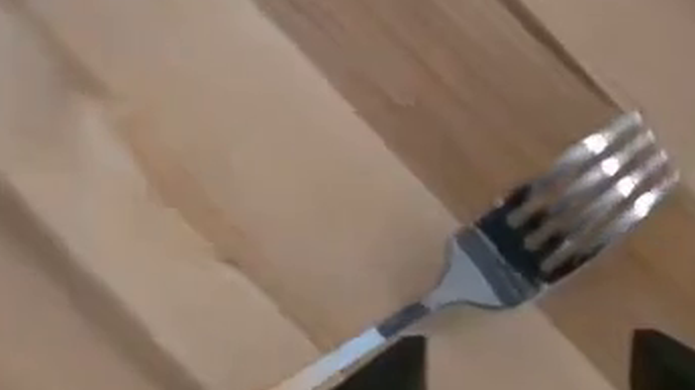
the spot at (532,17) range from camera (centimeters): 14.1
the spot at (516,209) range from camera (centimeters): 14.2
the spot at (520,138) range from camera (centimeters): 14.7
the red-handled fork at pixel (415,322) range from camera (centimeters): 16.5
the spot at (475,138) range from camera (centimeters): 15.1
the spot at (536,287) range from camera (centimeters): 14.0
